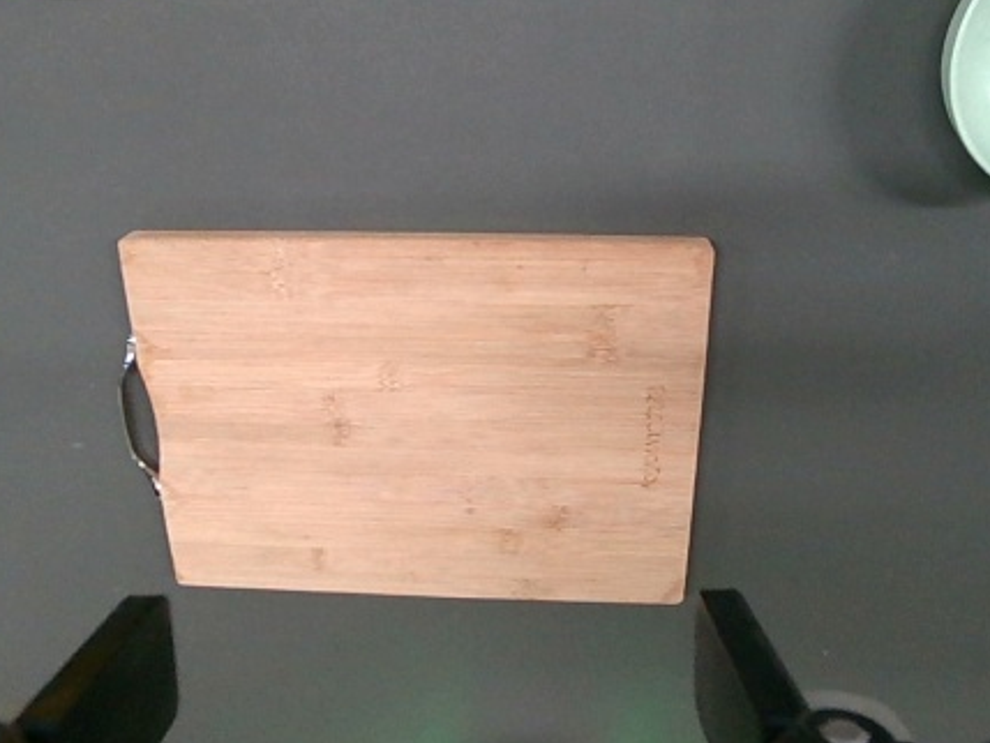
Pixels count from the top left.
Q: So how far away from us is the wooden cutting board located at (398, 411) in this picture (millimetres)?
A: 526 mm
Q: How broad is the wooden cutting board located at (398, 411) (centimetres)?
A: 32.2 cm
